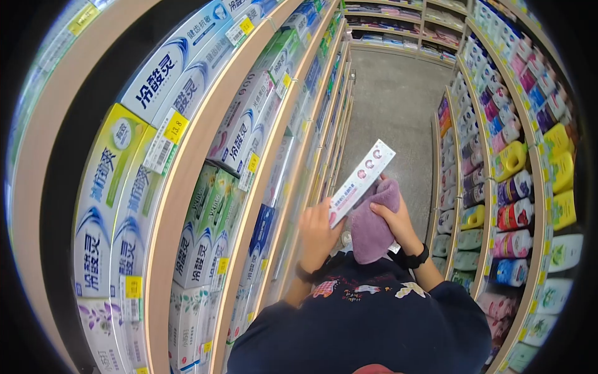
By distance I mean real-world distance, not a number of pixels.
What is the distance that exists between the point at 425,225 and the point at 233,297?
1548 mm

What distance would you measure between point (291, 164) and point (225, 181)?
28.6 centimetres

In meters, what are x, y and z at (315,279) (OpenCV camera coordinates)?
(0.035, 0.197, 0.375)

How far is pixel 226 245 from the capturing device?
0.362 m

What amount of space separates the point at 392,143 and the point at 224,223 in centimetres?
153.6

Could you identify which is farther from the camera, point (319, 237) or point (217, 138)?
point (319, 237)

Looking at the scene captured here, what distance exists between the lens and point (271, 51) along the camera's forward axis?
0.394 m

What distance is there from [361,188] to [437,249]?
1.172 m

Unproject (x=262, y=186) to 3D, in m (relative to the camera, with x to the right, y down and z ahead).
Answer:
(-0.081, -0.001, 0.418)

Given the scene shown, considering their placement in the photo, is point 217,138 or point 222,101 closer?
point 222,101

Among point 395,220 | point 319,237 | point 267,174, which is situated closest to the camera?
point 395,220

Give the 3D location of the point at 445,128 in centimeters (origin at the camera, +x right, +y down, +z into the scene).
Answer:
(122.5, -48.4, 119.1)

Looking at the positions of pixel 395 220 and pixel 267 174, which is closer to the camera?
pixel 395 220

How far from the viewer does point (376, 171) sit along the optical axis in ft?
1.124

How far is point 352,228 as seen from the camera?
342 millimetres

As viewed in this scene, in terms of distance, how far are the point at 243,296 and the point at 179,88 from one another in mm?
506

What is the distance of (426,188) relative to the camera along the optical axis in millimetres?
1408

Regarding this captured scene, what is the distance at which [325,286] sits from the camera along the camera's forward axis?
30.0 cm

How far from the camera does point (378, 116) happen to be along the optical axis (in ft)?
5.112

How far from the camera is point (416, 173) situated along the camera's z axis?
1445mm

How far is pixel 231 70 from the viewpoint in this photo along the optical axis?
247mm

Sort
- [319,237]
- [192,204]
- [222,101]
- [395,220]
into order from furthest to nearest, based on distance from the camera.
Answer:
[319,237] > [395,220] > [192,204] > [222,101]

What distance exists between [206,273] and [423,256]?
0.433m
